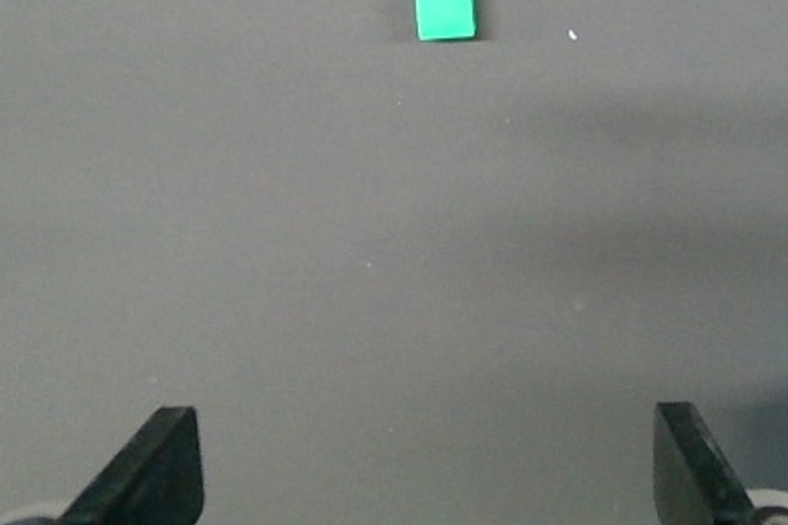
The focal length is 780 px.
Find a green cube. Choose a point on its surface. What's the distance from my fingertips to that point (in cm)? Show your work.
Where the fingertips would meet: at (429, 456), depth: about 16.4 cm
Green cube: at (443, 3), depth: about 50.3 cm
Ahead = object depth - fingertip depth = 50.3 - 16.4 = 33.9 cm
Right of the fingertips: about -1.3 cm
Down from the fingertips: about -16.4 cm
Distance = sqrt(ahead^2 + right^2 + down^2) = sqrt(33.9^2 + (-1.3)^2 + (-16.4)^2) = 37.7 cm
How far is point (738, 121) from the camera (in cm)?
53.5
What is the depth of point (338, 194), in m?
0.562
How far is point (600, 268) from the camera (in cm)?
56.8
